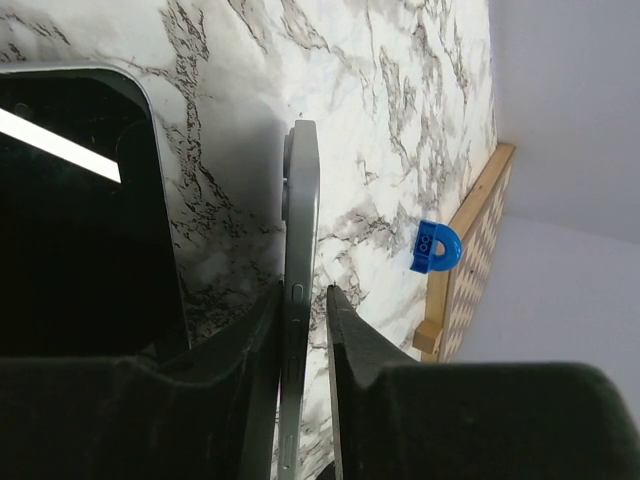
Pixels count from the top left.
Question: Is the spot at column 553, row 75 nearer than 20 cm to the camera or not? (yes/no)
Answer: No

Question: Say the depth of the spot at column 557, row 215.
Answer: I'd say 76.7 cm.

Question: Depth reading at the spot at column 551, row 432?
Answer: Looks like 3.0 cm.

